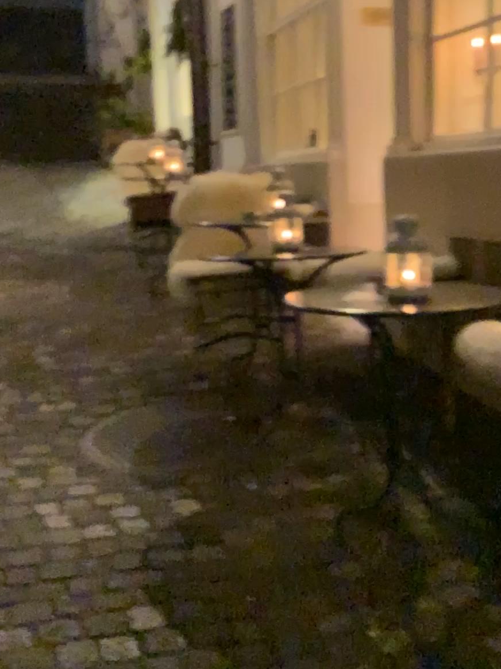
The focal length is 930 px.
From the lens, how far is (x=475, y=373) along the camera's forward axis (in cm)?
266

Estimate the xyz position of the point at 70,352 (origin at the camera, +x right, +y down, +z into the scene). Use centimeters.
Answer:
(-87, 8, 455)

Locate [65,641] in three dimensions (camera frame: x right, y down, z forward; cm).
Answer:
(-43, 71, 221)

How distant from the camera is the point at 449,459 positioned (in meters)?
3.14

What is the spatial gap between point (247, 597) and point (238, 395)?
60.6 inches

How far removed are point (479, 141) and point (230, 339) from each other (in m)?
1.73

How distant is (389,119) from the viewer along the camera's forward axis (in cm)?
435

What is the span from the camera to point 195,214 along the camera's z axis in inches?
177

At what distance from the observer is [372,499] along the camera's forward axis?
114 inches

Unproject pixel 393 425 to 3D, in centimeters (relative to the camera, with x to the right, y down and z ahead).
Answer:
(38, 24, 245)

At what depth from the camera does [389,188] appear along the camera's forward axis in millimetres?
4201

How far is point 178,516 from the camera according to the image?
2877 millimetres

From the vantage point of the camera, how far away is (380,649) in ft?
7.16

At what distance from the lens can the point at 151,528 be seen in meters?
2.79
